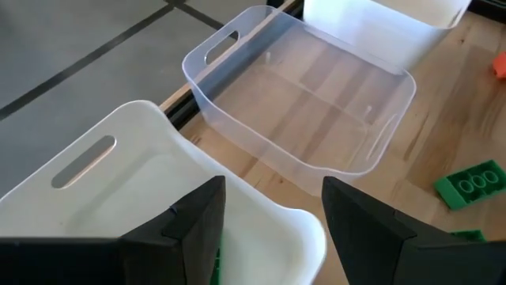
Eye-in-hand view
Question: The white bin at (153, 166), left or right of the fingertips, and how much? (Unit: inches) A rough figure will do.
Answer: 5 inches left

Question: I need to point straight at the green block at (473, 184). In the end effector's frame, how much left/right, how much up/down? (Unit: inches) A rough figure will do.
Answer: 8 inches right and 3 inches down

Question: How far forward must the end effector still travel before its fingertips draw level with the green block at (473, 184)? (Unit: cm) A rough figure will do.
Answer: Around 13 centimetres

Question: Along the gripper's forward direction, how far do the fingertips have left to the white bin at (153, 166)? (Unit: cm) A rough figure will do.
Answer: Around 15 centimetres

